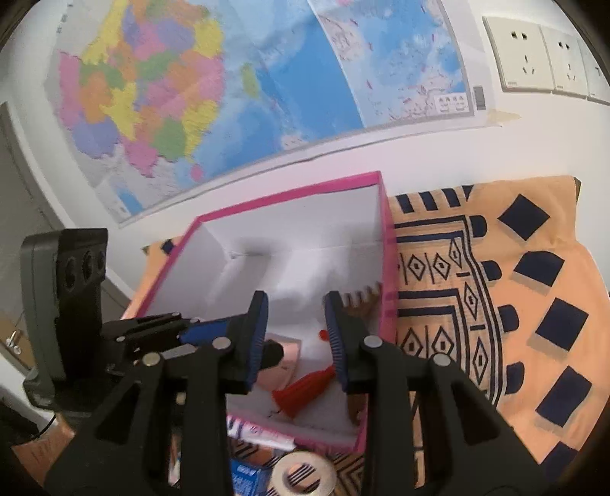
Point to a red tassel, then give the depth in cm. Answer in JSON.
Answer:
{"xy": [301, 389], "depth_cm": 18.2}

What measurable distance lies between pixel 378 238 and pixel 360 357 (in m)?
0.240

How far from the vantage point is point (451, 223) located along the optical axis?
0.238 m

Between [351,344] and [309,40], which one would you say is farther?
[309,40]

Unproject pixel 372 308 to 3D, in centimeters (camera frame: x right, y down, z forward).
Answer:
(7.8, 7.0, 22.4)

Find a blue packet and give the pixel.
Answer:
(248, 477)

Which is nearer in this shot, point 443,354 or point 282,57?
point 443,354

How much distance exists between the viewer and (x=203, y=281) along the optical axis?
14.13 inches

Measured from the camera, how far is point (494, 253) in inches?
8.20

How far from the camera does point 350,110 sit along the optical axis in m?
0.225

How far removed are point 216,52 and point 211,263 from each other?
12.70 inches

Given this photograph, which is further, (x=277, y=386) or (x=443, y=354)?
(x=277, y=386)

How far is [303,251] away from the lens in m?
0.349

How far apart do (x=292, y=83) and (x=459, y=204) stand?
0.234 m

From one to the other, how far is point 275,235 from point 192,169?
183 mm

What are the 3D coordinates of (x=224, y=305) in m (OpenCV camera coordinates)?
(-0.111, 0.102, 0.343)

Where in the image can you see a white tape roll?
(303, 473)

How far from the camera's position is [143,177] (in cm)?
41.2

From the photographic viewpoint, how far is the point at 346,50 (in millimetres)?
177

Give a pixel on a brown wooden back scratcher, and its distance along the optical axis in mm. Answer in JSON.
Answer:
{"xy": [362, 298], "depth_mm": 242}

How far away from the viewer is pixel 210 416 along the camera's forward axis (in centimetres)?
4.6
